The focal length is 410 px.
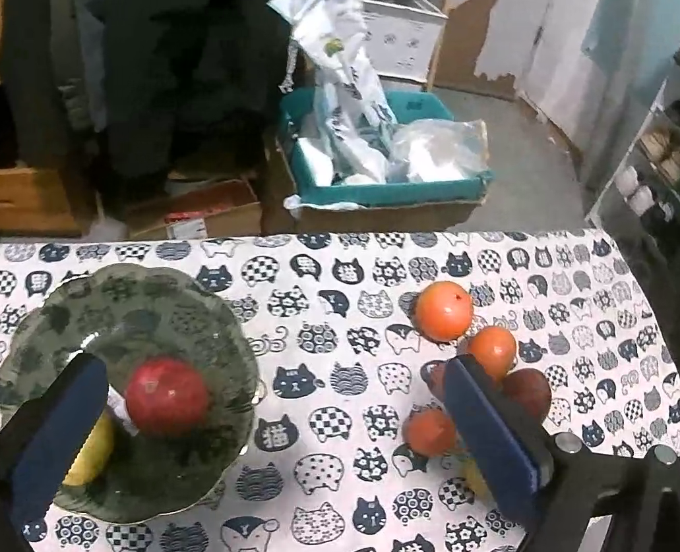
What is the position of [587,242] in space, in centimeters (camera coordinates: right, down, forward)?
(42.5, -4.5, 59.4)

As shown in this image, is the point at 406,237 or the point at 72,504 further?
the point at 406,237

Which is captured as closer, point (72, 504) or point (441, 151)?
point (72, 504)

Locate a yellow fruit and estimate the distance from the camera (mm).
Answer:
[95,450], 263 mm

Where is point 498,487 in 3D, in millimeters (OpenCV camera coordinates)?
(39, 50, 82)

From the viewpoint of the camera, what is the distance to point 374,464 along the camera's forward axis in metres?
0.344

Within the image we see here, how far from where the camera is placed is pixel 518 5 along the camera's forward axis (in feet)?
4.701

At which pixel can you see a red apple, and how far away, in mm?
[169, 394], 295 mm

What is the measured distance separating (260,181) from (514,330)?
591mm

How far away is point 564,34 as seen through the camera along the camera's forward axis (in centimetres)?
145.2

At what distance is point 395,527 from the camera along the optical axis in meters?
0.311

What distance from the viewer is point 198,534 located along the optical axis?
28.0 cm

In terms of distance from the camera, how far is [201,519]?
0.290 metres

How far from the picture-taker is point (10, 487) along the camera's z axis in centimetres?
5.1

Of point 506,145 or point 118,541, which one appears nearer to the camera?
point 118,541

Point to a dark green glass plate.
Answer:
(59,322)

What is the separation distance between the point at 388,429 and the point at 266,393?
0.122m

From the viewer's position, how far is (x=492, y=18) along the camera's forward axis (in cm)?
148.1

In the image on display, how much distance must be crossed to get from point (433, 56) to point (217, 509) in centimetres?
88.7

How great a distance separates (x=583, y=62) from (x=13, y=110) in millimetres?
2078
